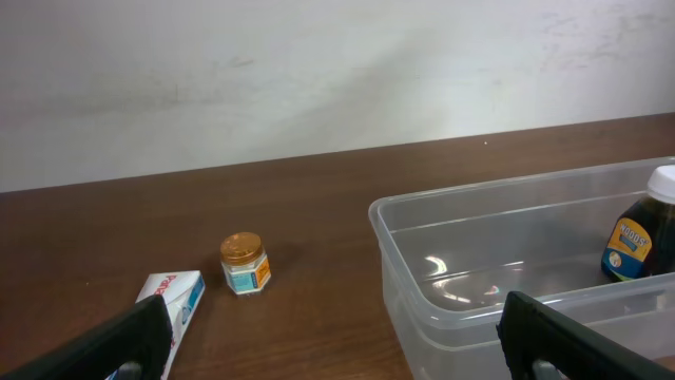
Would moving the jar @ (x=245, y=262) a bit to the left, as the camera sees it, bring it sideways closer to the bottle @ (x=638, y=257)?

no

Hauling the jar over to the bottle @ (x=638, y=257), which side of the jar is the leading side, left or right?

right

